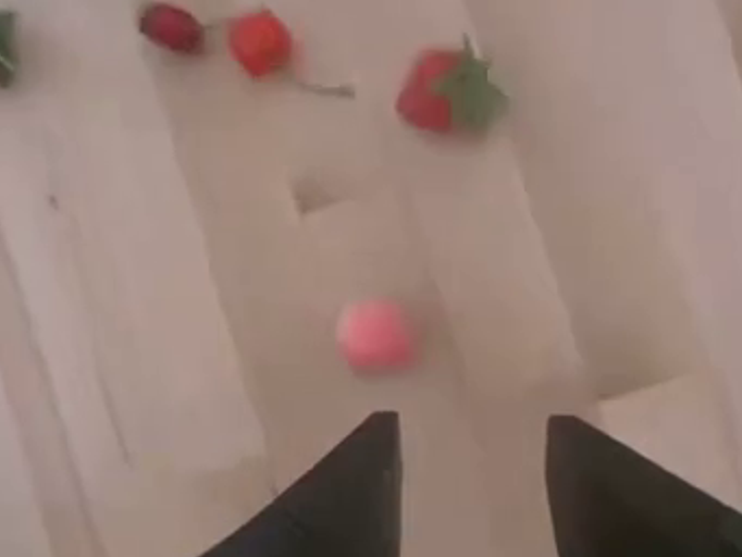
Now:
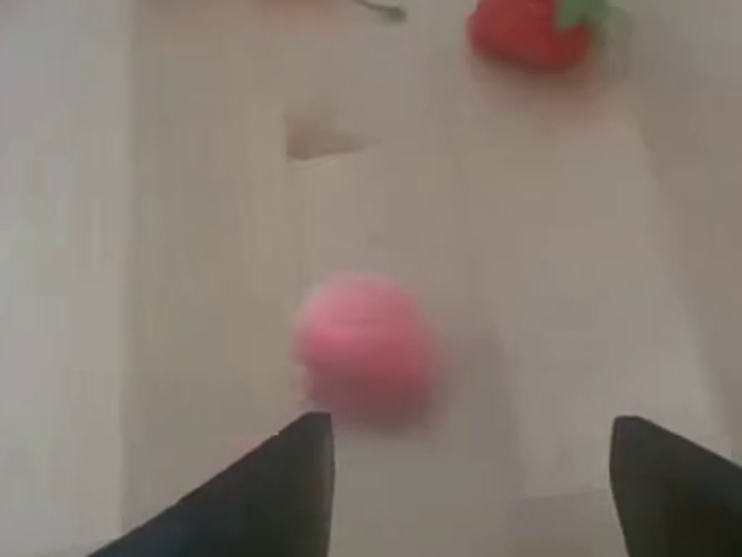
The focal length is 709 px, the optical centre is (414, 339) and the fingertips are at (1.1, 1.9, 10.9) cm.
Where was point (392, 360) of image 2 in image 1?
[397, 358]
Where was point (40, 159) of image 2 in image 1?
[139, 230]
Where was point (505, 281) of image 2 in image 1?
[451, 280]
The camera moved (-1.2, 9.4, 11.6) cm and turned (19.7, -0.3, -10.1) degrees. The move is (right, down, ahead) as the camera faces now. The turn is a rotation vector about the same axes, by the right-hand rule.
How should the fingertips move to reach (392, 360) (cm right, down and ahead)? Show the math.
Same point in image 1: (397, 358)
Lens distortion: small
Corrected for the turn = (397, 358) rotated by (-19.7, 0.3, 10.1) degrees = (374, 610)
Parallax in y = 610 − 360 = 250 px
Pixels from centre = 610 − 339 = 271 px
Depth = (focal length × move down − pixels from centre × move ahead) ÷ parallax = (709 × 9.4 − 271 × 11.6) ÷ 250 = (6664.6 − 3143.6) ÷ 250 = 3521 ÷ 250 = 14.1 cm
Right of the camera = (x − centre x) × depth ÷ focal length = (392 − 414) × 14.1 ÷ 709 = -0.4 cm
Down from the camera = (y − centre y) × depth ÷ focal length = (360 − 339) × 14.1 ÷ 709 = 0.4 cm
Offset = (right, down, depth) − fingertips = (-0.4, 0.4, 14.1) − (1.1, 1.9, 10.9) = (-1.5, -1.5, 3.2) cm
Between the fingers? no
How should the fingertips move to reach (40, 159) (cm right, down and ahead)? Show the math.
Same point in image 1: (139, 230)
Lens distortion: small
Corrected for the turn = (139, 230) rotated by (-19.7, 0.3, 10.1) degrees = (146, 428)
Parallax in y = 428 − 159 = 269 px
Pixels from centre = 428 − 339 = 89 px
Depth = (focal length × move down − pixels from centre × move ahead) ÷ parallax = (709 × 9.4 − 89 × 11.6) ÷ 269 = (6664.6 − 1032.4) ÷ 269 = 5632.2 ÷ 269 = 20.9 cm
Right of the camera ≈ -11.2 cm
Down from the camera ≈ -5.3 cm
Offset = (right, down, depth) − fingertips = (-11.2, -5.3, 20.9) − (1.1, 1.9, 10.9) = (-12.3, -7.2, 10.0) cm
Between the fingers? no
